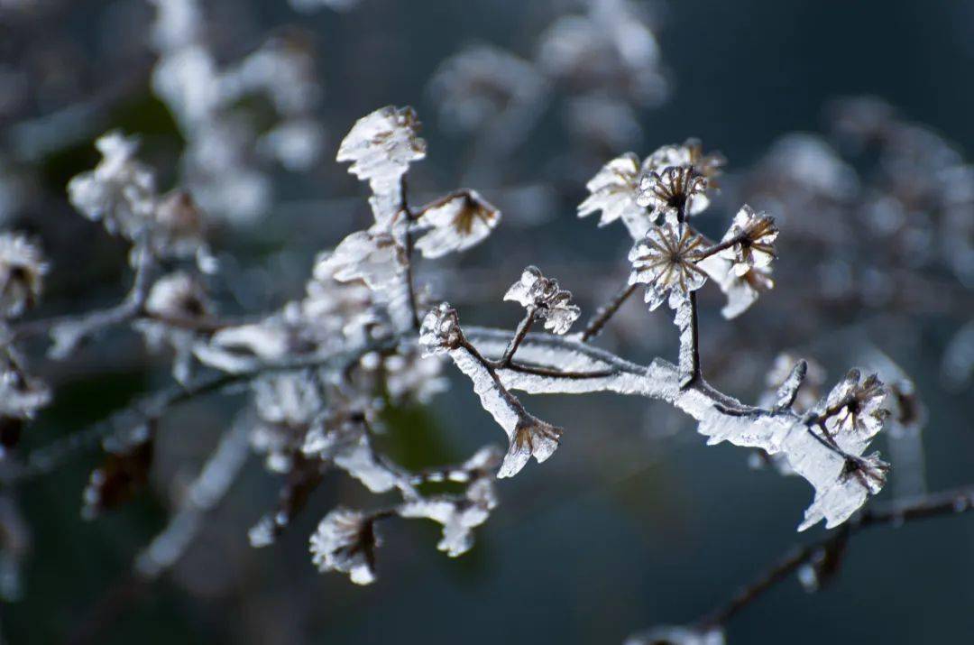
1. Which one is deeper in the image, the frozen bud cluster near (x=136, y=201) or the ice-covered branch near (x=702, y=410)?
frozen bud cluster
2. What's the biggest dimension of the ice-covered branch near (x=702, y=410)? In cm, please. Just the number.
6.4
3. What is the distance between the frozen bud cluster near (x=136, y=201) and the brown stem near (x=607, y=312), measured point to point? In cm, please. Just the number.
9.2
